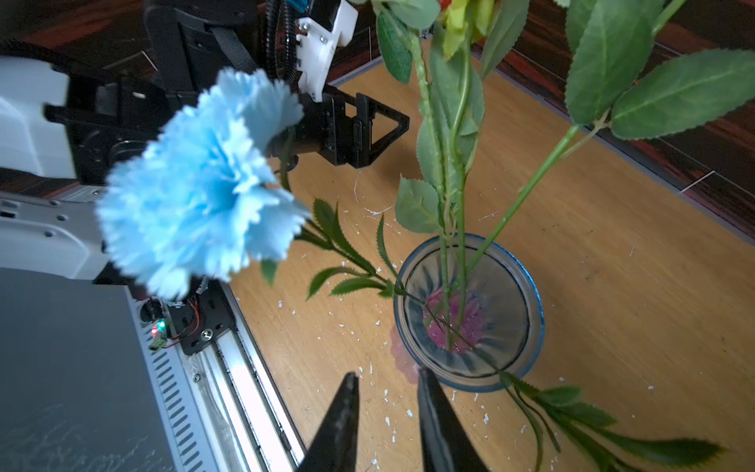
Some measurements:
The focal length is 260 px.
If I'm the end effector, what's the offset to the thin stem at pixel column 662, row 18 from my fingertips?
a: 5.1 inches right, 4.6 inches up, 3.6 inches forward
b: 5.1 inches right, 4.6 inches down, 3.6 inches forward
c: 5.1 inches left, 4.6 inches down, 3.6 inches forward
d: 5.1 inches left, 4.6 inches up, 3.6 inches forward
a
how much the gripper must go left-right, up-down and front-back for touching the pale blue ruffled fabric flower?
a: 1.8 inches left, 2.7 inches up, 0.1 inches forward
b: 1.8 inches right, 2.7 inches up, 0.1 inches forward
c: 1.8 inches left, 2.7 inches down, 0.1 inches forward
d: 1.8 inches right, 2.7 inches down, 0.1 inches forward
a
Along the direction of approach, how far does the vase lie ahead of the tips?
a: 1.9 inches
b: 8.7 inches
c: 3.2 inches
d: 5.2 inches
c
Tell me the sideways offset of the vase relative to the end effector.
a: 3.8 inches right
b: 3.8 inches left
a
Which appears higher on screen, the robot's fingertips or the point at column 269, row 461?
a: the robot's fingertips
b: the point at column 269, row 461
a
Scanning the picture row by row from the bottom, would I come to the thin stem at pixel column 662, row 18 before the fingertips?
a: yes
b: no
b
